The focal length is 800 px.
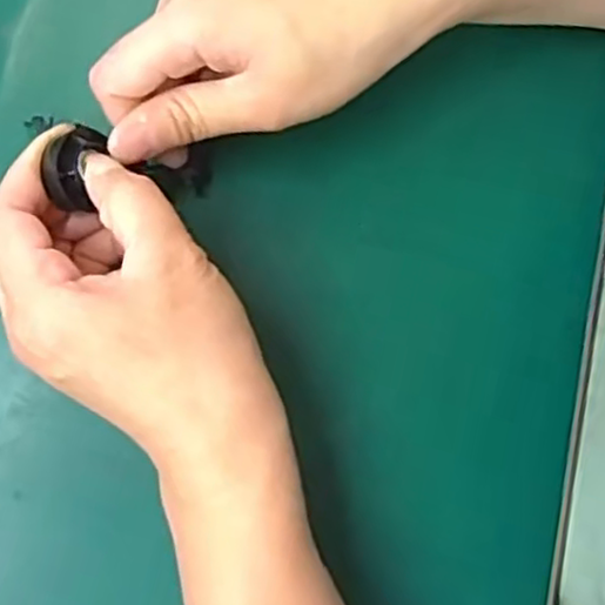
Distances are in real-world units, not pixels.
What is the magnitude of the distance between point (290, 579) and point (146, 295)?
8.7 centimetres

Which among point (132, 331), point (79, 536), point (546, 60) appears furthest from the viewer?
point (546, 60)

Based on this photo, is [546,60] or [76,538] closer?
[76,538]

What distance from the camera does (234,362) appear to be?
0.24 metres

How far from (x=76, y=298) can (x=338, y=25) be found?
0.391 ft

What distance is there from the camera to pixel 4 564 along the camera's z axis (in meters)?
0.29

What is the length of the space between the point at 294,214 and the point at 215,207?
3.2 centimetres

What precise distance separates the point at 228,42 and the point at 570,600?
0.28 metres

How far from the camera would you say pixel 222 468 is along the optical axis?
0.776 ft

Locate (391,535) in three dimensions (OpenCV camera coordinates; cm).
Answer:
(2.9, 7.9, 30.4)

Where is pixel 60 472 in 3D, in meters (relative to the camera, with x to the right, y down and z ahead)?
(-0.087, 0.061, 0.291)

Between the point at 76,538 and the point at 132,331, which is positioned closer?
the point at 132,331

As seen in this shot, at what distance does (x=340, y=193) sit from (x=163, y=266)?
0.11 metres

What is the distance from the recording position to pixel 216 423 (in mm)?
235

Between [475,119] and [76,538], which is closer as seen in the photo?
[76,538]

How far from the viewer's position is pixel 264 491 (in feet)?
0.79

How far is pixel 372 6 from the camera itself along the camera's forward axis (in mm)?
255

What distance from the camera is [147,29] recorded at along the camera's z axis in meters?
0.25

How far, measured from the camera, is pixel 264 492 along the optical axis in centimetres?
23.9

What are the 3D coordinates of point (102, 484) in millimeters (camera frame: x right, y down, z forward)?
(-72, 64, 292)

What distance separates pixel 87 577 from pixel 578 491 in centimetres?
21.0

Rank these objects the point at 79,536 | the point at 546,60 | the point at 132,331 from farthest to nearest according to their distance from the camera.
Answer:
the point at 546,60 > the point at 79,536 > the point at 132,331

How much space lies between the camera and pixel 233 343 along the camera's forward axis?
0.24 meters
